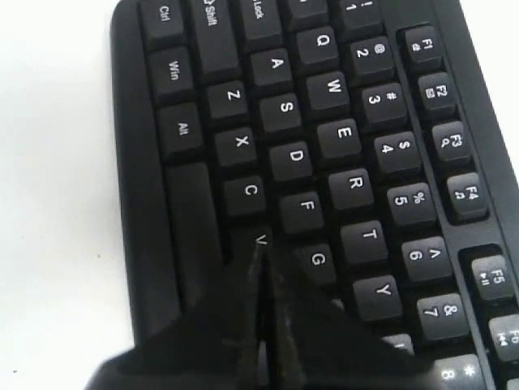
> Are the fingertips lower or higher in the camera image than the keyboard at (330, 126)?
Lower
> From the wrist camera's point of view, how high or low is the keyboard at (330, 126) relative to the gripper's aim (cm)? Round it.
Up: 4cm
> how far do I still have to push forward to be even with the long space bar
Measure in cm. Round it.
3cm
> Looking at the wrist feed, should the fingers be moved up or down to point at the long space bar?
Up
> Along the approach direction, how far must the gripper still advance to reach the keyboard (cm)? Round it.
4cm
